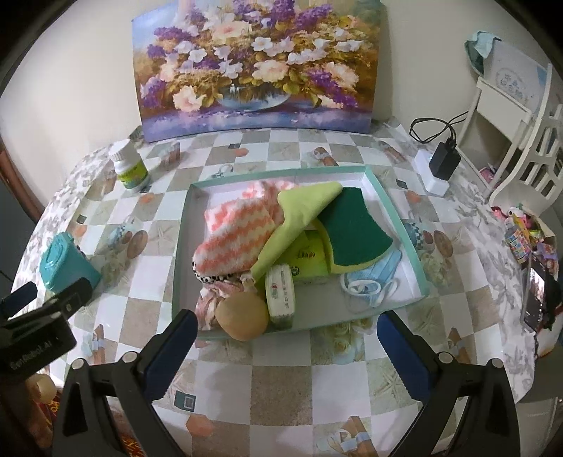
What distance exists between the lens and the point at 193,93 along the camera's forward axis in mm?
379

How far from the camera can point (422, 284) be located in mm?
225

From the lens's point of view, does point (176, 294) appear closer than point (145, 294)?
Yes

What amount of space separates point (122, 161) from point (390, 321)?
0.438 metres

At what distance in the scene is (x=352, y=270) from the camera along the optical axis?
222 mm

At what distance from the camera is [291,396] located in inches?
7.12

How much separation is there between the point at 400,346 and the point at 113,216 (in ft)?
1.518

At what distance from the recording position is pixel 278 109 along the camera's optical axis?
0.422 meters

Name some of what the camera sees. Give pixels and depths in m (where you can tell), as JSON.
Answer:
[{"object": "orange-and-white zigzag cloth", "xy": [236, 243], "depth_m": 0.209}, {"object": "flower painting", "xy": [253, 67], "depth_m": 0.346}, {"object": "lime cloth", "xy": [298, 218], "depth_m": 0.200}, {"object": "tan round sponge", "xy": [243, 315], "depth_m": 0.190}, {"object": "teal lidded box", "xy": [65, 264]}, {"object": "charger", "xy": [443, 163], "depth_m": 0.302}]

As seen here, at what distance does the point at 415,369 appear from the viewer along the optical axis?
2.50 inches

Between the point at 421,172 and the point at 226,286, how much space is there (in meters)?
0.435

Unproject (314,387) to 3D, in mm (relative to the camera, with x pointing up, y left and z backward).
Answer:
(-143, -30, -186)

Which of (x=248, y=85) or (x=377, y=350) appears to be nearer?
(x=377, y=350)

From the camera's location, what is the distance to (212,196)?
1.070ft

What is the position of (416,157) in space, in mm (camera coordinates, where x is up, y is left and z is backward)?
(207, -299, -398)

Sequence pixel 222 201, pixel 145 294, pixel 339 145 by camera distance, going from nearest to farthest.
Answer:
pixel 145 294 < pixel 222 201 < pixel 339 145

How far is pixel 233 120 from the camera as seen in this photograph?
0.438 meters

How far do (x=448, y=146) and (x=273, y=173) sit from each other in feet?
1.072
